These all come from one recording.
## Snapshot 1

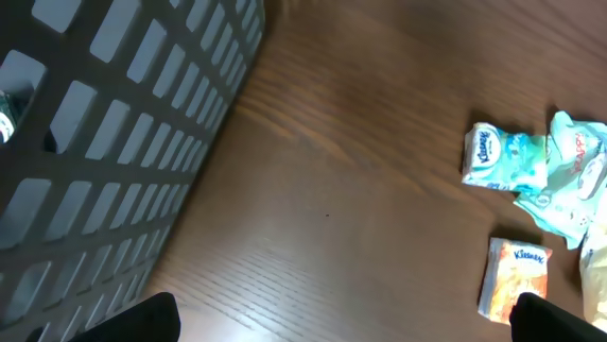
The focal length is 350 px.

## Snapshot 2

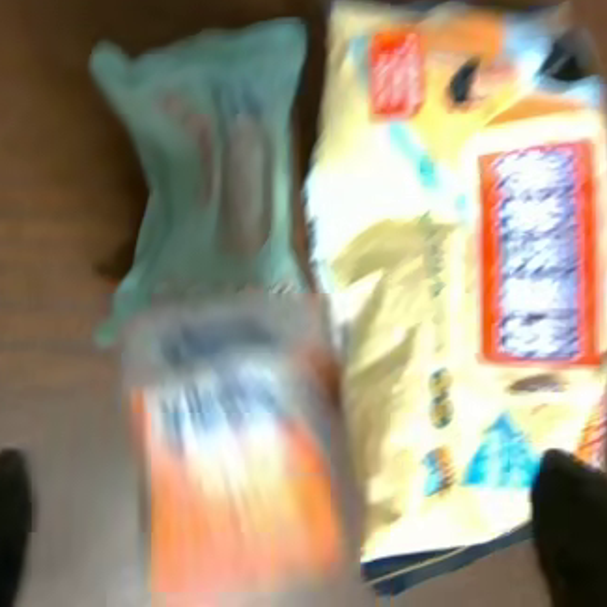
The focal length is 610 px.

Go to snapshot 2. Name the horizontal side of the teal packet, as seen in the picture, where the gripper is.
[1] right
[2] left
1
